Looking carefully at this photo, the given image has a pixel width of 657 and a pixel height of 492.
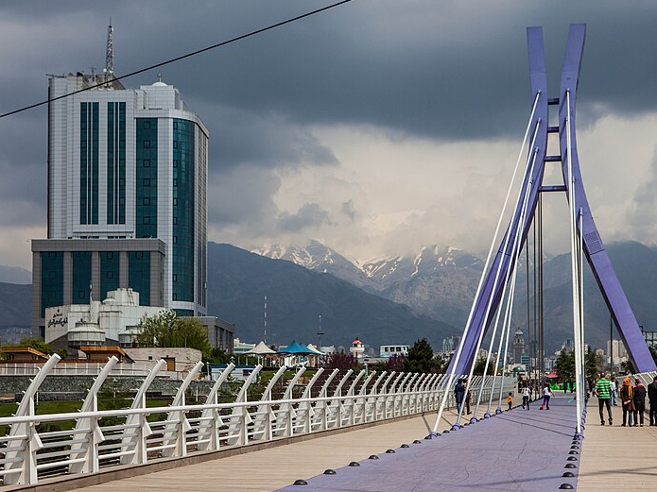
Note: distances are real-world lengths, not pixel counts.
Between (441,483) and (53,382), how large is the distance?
66918 mm

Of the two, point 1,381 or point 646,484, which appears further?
point 1,381

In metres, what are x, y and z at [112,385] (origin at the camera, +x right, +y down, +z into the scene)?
(-14.15, 9.14, 75.71)

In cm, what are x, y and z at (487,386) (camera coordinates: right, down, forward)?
(897, 796, 6532)

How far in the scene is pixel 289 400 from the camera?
2460 centimetres

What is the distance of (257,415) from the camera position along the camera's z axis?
23634 millimetres

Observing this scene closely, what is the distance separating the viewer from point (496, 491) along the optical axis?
13.7 metres

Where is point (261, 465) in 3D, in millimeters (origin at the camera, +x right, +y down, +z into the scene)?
(-1054, 3444, 18179)

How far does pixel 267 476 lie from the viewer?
1595 centimetres

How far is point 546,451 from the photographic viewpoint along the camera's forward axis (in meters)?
21.4

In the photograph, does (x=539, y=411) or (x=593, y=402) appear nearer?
(x=539, y=411)

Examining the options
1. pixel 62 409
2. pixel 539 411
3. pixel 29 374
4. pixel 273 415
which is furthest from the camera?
pixel 29 374

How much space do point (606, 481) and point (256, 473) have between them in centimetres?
486

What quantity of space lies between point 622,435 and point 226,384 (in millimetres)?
46025

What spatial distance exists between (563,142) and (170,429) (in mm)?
37280

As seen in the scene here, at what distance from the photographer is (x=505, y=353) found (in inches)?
1685

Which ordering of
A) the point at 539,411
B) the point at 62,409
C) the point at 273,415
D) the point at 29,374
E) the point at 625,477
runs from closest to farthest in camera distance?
the point at 625,477 → the point at 273,415 → the point at 539,411 → the point at 62,409 → the point at 29,374

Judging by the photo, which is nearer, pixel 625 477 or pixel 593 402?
pixel 625 477

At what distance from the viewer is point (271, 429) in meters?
24.5

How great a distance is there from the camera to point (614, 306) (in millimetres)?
53919

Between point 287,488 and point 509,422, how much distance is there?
922 inches

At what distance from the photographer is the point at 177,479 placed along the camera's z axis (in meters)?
15.4

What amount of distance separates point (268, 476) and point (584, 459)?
6788 millimetres
